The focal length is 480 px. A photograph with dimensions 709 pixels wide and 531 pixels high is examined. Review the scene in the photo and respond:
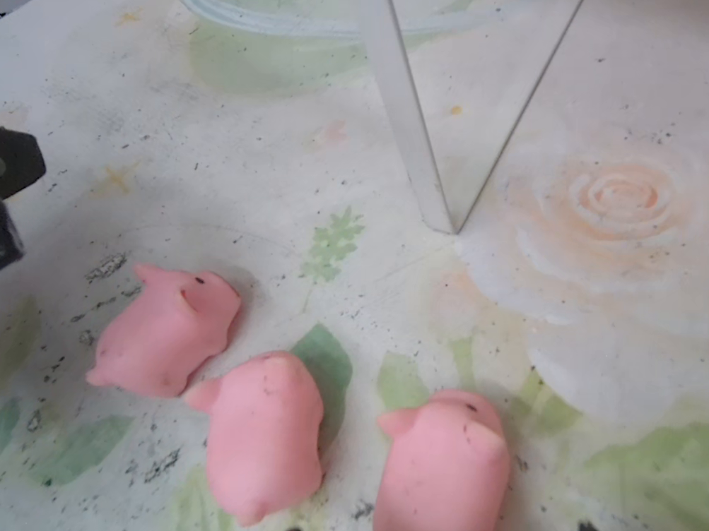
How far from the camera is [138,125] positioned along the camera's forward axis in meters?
0.299

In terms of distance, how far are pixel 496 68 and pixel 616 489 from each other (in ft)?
0.600

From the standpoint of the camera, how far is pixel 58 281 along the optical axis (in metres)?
0.240

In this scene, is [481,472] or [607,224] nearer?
[481,472]

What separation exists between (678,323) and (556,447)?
0.171 ft

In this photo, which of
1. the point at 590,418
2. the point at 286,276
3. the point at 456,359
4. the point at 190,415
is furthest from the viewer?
the point at 286,276

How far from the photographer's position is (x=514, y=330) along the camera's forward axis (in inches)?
5.78

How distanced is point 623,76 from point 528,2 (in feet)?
0.267

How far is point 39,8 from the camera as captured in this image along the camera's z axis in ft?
1.531

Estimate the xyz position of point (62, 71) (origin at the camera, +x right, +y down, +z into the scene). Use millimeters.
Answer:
(-194, -124, 374)

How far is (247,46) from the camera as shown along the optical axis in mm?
314

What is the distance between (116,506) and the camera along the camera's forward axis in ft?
0.537

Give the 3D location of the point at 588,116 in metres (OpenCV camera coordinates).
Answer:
(0.099, -0.058, 0.188)

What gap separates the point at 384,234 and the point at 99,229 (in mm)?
145

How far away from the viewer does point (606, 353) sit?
13.2 centimetres

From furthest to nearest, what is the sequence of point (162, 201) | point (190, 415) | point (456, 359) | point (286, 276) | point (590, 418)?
point (162, 201), point (286, 276), point (190, 415), point (456, 359), point (590, 418)

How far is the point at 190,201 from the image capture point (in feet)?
0.796

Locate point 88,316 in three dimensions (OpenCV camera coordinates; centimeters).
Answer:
(-10.6, 2.0, 22.0)

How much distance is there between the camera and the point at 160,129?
0.289m

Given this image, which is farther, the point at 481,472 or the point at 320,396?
the point at 320,396

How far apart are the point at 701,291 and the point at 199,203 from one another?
8.27 inches
